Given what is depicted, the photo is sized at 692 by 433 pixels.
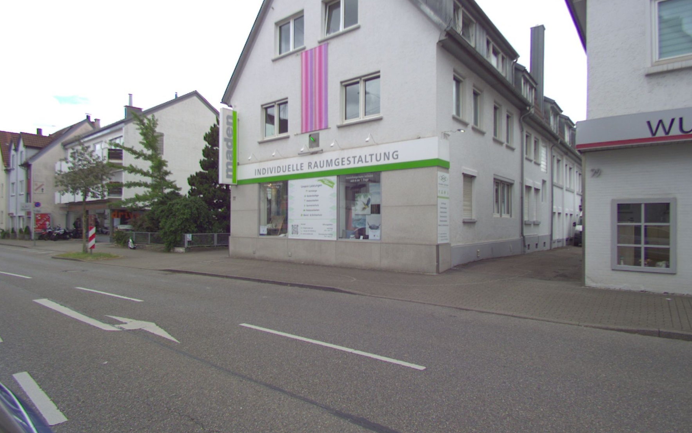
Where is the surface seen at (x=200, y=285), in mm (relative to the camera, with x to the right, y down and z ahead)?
(-3859, 1770, 10272)

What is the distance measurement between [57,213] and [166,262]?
3095 cm

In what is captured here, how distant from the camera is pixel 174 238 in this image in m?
19.9

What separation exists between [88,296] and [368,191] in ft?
29.4

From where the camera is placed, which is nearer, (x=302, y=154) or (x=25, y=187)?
(x=302, y=154)

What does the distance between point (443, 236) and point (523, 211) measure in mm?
8736

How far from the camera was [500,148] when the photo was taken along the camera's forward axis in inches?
623

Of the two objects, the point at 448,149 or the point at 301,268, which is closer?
the point at 448,149

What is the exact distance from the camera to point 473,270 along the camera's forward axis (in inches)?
459

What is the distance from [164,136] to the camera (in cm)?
3217

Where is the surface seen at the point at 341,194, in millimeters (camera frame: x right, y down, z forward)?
(-151, -756, 13502)

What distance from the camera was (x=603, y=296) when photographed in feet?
25.9

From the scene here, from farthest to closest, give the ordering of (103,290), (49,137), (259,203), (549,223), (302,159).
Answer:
(49,137) → (549,223) → (259,203) → (302,159) → (103,290)

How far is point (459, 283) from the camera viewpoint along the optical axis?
9673mm

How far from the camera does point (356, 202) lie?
1599cm

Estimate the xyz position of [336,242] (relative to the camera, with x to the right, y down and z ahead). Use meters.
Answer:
(-0.33, 0.87, 13.23)

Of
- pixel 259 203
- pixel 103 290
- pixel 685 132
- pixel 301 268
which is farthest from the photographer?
pixel 259 203

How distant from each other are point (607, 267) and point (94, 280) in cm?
1319

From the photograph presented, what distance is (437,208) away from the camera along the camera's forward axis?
11.2 meters

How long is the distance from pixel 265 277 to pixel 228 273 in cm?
166

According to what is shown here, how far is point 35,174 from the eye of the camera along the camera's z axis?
36768 mm

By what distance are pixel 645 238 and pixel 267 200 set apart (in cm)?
1247

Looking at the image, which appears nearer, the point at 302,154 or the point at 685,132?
the point at 685,132
